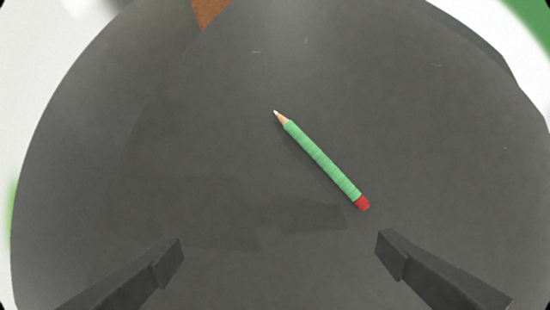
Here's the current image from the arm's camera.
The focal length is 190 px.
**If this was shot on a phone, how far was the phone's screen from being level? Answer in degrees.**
21

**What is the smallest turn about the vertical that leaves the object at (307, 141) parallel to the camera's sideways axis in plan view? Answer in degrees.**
50

